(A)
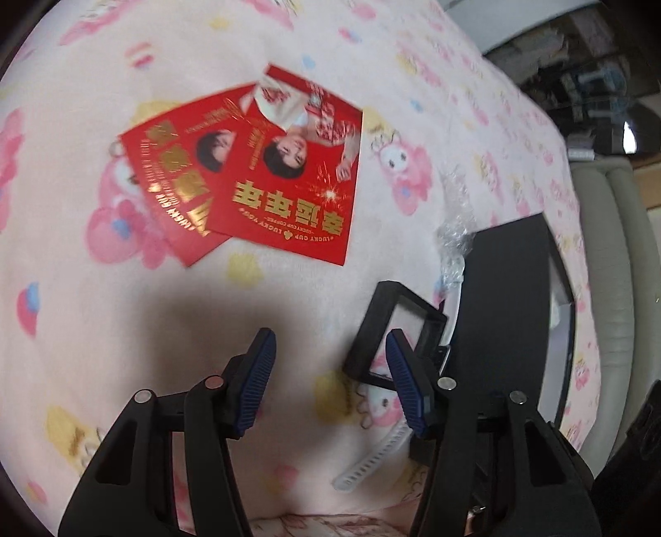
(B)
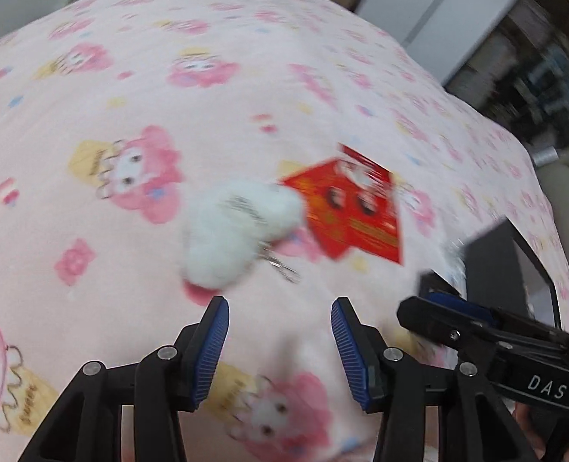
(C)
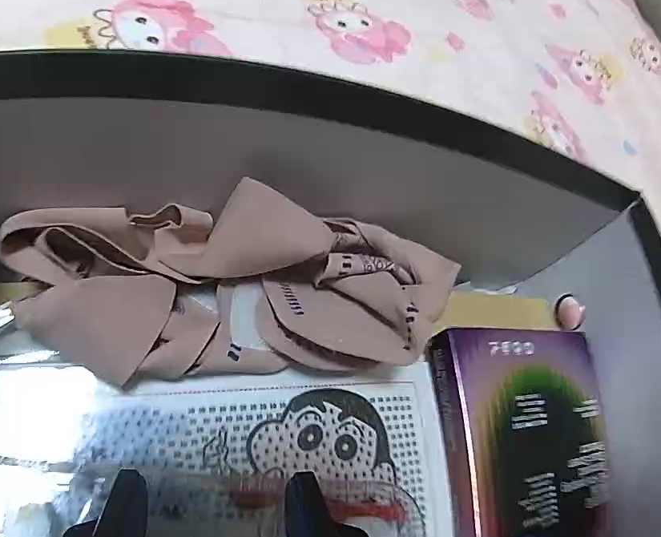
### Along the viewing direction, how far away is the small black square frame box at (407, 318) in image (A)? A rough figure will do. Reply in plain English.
It's about 186 millimetres away.

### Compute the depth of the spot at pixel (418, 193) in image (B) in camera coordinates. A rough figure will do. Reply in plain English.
It's roughly 356 millimetres from the lens.

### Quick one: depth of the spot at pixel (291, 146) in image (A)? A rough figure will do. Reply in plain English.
Roughly 146 millimetres from the viewpoint.

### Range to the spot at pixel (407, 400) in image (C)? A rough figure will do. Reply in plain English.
The depth is 176 millimetres.

